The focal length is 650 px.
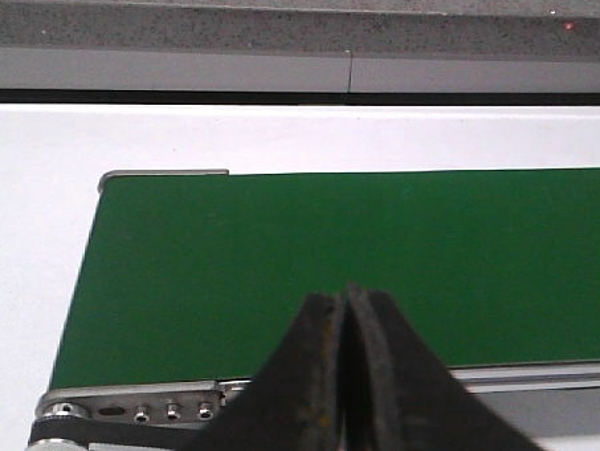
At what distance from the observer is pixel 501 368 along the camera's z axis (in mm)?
324

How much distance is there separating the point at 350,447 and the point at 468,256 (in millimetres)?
277

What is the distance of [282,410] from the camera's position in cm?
7.8

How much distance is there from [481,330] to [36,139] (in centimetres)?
40.1

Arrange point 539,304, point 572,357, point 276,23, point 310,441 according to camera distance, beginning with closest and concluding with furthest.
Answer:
point 310,441
point 572,357
point 539,304
point 276,23

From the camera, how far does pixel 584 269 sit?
0.368 metres

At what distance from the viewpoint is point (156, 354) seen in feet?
1.064

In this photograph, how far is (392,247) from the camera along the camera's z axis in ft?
1.243

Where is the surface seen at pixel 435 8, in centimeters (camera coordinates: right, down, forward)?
(11.6, -18.5, 54.2)

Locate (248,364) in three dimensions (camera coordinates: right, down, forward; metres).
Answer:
(-0.025, 0.067, 0.322)

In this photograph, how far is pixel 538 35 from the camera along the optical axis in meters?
0.554

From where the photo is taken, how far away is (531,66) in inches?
23.10

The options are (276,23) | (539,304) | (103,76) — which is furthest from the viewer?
(103,76)

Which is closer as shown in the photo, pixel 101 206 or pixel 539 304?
pixel 539 304

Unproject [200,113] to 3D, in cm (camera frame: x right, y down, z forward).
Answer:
(-8.9, -10.1, 58.6)

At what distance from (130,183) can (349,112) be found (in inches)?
9.84

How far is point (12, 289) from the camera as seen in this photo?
17.33 inches

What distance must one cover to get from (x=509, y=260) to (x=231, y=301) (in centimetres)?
16.0

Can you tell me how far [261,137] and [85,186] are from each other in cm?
14.8

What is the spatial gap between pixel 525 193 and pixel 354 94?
23.5 cm

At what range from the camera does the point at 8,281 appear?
0.445m

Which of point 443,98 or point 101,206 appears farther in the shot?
point 443,98

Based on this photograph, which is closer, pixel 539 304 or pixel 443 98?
pixel 539 304
